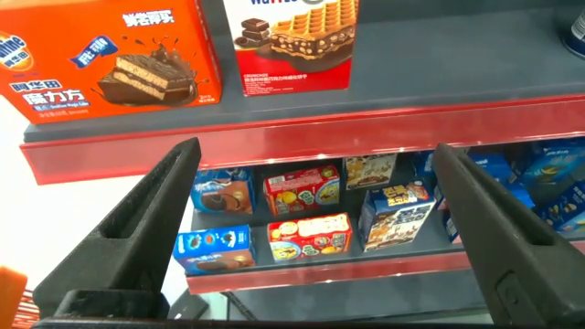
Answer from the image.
Quick one: depth of the spot at (410, 224)? Round it. Tell me briefly. Looks like 0.52 metres.
closest to cam between the spot at (449, 250) and the spot at (55, 21)? Tell me briefly. The spot at (55, 21) is in front.
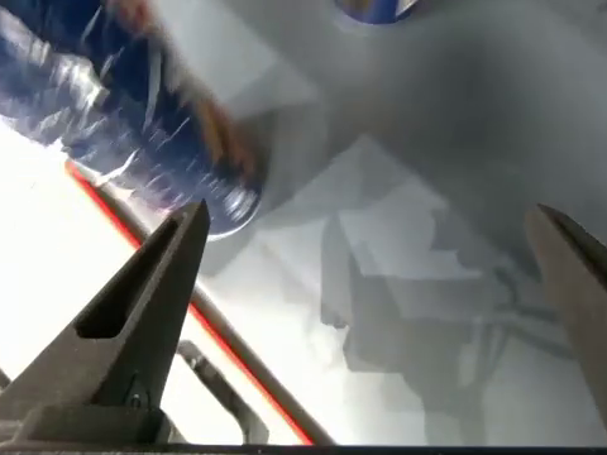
Quick one: depth of the spot at (433, 60)? Round it. Tell me briefly. Looks like 0.28 metres.
closest to cam between the spot at (458, 271) and the spot at (190, 166)? Tell me briefly. The spot at (190, 166) is in front.
